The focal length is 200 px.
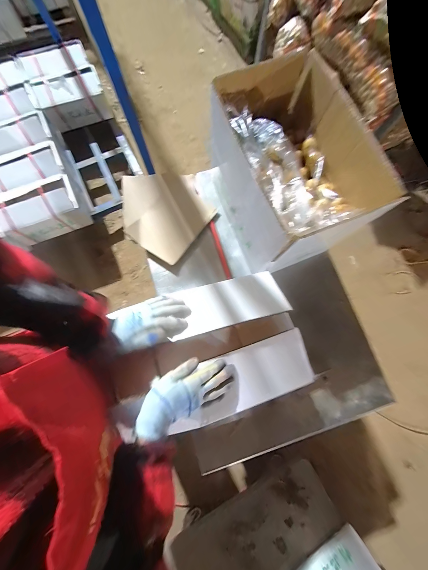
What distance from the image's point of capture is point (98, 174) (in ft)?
5.077

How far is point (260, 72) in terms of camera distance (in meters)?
0.454

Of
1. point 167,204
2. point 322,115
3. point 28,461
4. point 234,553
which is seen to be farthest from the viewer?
point 234,553

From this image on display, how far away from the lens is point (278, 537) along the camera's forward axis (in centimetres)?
96.0

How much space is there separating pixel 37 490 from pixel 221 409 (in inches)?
12.11

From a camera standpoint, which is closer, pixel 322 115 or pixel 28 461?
pixel 28 461

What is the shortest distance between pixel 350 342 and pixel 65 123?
214.9 centimetres

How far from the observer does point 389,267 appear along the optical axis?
1459 millimetres

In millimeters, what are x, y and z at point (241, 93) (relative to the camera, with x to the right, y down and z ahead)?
(66, -463, 479)

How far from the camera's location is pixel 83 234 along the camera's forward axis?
1.350 metres

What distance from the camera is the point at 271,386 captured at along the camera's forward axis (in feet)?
1.336

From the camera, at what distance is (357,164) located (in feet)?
1.457

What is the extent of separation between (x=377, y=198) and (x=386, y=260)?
1.401m

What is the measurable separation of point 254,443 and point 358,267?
1.428 metres

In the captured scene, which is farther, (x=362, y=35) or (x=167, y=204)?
(x=362, y=35)

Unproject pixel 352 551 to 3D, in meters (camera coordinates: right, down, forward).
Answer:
(0.593, 1.144, 0.848)

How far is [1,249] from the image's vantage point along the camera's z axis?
9.98 inches

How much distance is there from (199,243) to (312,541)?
59.04 inches

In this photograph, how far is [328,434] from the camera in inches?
70.21

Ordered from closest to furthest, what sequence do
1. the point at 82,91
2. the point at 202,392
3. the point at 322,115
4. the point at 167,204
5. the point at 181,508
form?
the point at 202,392
the point at 322,115
the point at 167,204
the point at 181,508
the point at 82,91

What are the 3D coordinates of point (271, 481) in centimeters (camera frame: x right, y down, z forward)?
(28.6, 98.4, 99.0)

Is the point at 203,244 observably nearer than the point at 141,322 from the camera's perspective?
No

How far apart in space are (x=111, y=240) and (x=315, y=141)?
134.8cm
